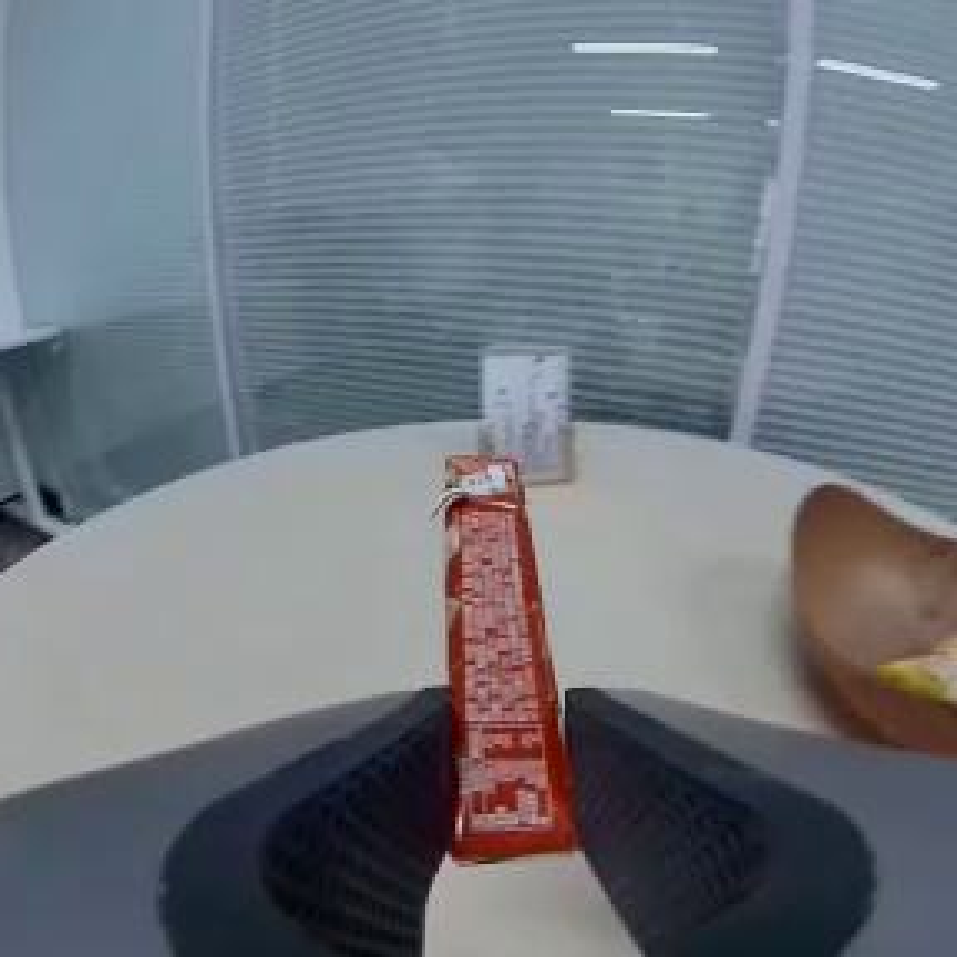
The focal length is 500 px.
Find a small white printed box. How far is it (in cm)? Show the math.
Pixel: (530, 410)
Edges: (483, 417), (569, 417)
Apparent span = 569 - 483 = 86 px
Physical span: about 9.3 cm
Depth = focal length * physical span / apparent span = 500 * 9.3 / 86 = 54.1 cm
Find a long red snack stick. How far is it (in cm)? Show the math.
Pixel: (496, 662)
Edges: (449, 660), (548, 656)
Apparent span = sqrt((548 - 449)^2 + (660 - 656)^2) = 99 px
Physical span: about 2.3 cm
Depth = focal length * physical span / apparent span = 500 * 2.3 / 99 = 11.6 cm
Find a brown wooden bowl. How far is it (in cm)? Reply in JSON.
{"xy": [938, 603], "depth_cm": 30.4}
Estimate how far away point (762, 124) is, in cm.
61.3
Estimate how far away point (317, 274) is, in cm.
92.4
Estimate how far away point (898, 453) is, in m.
0.70
